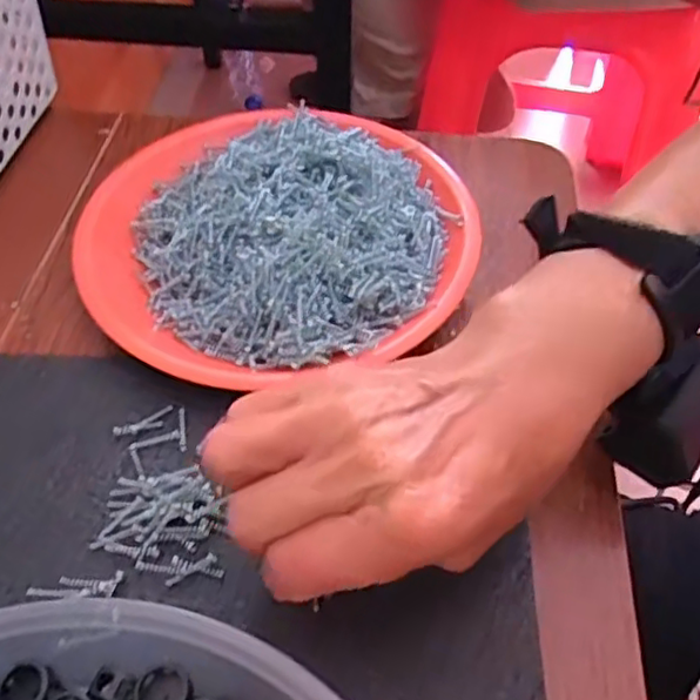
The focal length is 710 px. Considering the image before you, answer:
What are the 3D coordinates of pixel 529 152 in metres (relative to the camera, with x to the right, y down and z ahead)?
(0.107, -0.118, 0.422)

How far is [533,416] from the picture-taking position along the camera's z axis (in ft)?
0.72

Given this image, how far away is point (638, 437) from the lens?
0.26m

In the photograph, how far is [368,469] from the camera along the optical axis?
0.20 meters

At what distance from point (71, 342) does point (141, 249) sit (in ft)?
0.20

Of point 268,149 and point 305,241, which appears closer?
point 305,241

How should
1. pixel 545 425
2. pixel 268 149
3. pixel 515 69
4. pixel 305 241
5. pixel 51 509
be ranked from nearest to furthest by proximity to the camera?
pixel 545 425 → pixel 51 509 → pixel 305 241 → pixel 268 149 → pixel 515 69

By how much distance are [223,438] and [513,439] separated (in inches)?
3.57

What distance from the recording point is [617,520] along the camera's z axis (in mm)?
289

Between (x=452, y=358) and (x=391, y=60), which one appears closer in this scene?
(x=452, y=358)

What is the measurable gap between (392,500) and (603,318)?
9.5 centimetres

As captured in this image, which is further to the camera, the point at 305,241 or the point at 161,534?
the point at 305,241

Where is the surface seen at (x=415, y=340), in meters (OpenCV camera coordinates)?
(0.029, -0.004, 0.311)

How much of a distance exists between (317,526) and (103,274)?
0.618 feet

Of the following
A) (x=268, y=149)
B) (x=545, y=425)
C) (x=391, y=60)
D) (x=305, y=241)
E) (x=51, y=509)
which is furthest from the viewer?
(x=391, y=60)

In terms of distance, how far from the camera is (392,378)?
22.9 centimetres

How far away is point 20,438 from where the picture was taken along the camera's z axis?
0.30 m

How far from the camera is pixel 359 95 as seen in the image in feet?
2.92

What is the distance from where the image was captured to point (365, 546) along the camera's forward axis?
0.20m

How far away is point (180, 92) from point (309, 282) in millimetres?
1143

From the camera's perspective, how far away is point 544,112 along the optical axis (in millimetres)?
1162

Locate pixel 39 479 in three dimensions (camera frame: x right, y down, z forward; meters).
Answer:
(-0.126, 0.052, 0.286)

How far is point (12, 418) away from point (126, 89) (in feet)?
3.81
